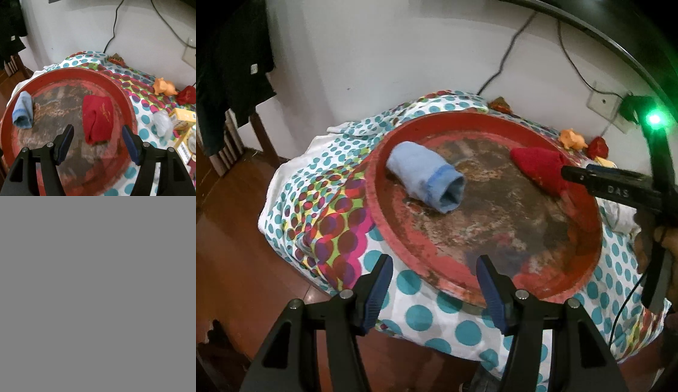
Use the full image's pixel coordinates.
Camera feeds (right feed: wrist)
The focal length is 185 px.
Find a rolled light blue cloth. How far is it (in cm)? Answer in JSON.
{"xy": [425, 177], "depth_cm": 17.5}
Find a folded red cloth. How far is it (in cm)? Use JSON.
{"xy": [539, 168], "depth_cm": 23.2}
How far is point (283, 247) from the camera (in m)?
0.31
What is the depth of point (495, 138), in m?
0.32
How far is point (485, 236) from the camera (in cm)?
19.5
